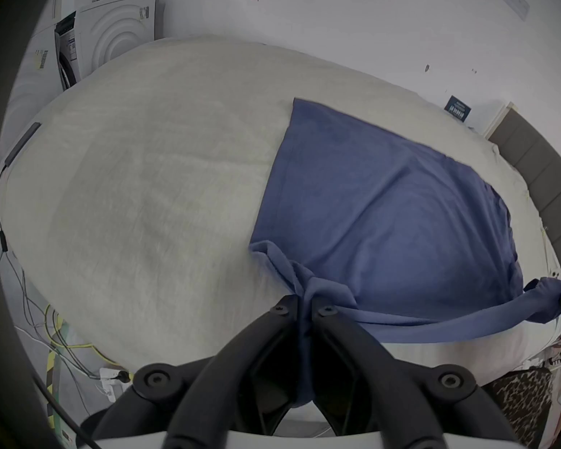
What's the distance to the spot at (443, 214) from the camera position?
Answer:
Roughly 11.0 inches.
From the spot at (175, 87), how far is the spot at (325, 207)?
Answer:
Roughly 17.0 inches.
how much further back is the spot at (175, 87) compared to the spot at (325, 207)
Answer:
Roughly 4.7 inches.
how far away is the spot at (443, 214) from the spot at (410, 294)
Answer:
Roughly 7.1 inches.
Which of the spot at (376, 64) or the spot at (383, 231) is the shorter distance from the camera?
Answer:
The spot at (383, 231).
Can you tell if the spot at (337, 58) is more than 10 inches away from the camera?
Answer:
Yes.
